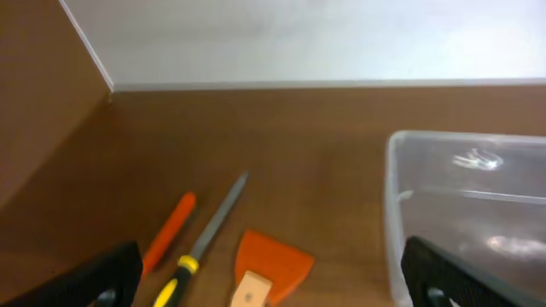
**If you push the yellow-black handle at [190, 265] sideways from its right side, as seen from the camera, does it move away from the gripper or toward the gripper?**
Away from the gripper.

**To back away from the container at [465, 187], should the gripper move toward the right or left side of the image?**
Left.

**If the yellow-black handle at [190, 265] slid a bit leftward in the camera's view, would the room between it and the gripper become smaller or larger?**
Larger.

